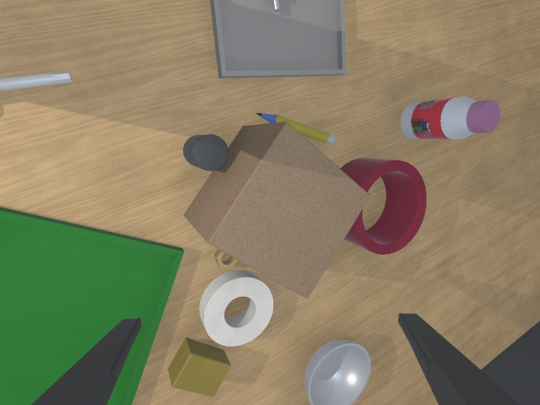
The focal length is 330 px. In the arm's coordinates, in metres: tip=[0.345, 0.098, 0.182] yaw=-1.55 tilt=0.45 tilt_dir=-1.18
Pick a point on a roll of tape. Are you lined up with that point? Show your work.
Roll of tape: at (243, 322)
Going straight down, the gripper lands at: (186, 220)
Gap right in the image ≈ 0.047 m
Gap up in the image ≈ -0.107 m
Image right, in the arm's axes = (cos(yaw), sin(yaw)) = (cos(-1.55), sin(-1.55)) = (0.021, -1.000)
Image up, in the arm's axes = (-sin(yaw), cos(yaw)) = (1.000, 0.021)
Move = gap right × image right + gap up × image up = 0.047 × (0.021, -1.000) + (-0.107) × (1.000, 0.021) = (-0.106, -0.049) m
Target = tip + move = (0.345, 0.098) + (-0.106, -0.049) = (0.239, 0.049) m
Distance to move = √((-0.106)² + (-0.049)²) = 0.117 m
Lined up (within 0.02 m)? 0.117 ≥ 0.02, so no
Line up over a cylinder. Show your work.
Cylinder: at (206, 152)
Going straight down, the gripper lands at: (186, 220)
Gap right in the image ≈ 0.012 m
Gap up in the image ≈ 0.062 m
Image right, in the arm's axes = (cos(yaw), sin(yaw)) = (cos(-1.55), sin(-1.55)) = (0.021, -1.000)
Image up, in the arm's axes = (-sin(yaw), cos(yaw)) = (1.000, 0.021)
Move = gap right × image right + gap up × image up = 0.012 × (0.021, -1.000) + 0.062 × (1.000, 0.021) = (0.062, -0.011) m
Target = tip + move = (0.345, 0.098) + (0.062, -0.011) = (0.407, 0.087) m
Distance to move = √(0.062² + (-0.011)²) = 0.063 m
Lined up before the move (within 0.02 m)? 0.063 ≥ 0.02, so no
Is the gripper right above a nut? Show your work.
Nut: at (225, 263)
Going straight down, the gripper lands at: (186, 220)
Gap right in the image ≈ 0.033 m
Gap up in the image ≈ -0.046 m
Image right, in the arm's axes = (cos(yaw), sin(yaw)) = (cos(-1.55), sin(-1.55)) = (0.021, -1.000)
Image up, in the arm's axes = (-sin(yaw), cos(yaw)) = (1.000, 0.021)
Move = gap right × image right + gap up × image up = 0.033 × (0.021, -1.000) + (-0.046) × (1.000, 0.021) = (-0.045, -0.034) m
Target = tip + move = (0.345, 0.098) + (-0.045, -0.034) = (0.300, 0.064) m
Distance to move = √((-0.045)² + (-0.034)²) = 0.056 m
Lined up (within 0.02 m)? 0.056 ≥ 0.02, so no
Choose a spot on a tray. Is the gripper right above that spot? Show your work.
Tray: at (74, 300)
Going straight down, the gripper lands at: (186, 220)
Gap right in the image ≈ -0.093 m
Gap up in the image ≈ -0.056 m
Image right, in the arm's axes = (cos(yaw), sin(yaw)) = (cos(-1.55), sin(-1.55)) = (0.021, -1.000)
Image up, in the arm's axes = (-sin(yaw), cos(yaw)) = (1.000, 0.021)
Move = gap right × image right + gap up × image up = -0.093 × (0.021, -1.000) + (-0.056) × (1.000, 0.021) = (-0.058, 0.092) m
Target = tip + move = (0.345, 0.098) + (-0.058, 0.092) = (0.287, 0.190) m
Distance to move = √((-0.058)² + 0.092²) = 0.109 m
Lined up (within 0.02 m)? 0.109 ≥ 0.02, so no
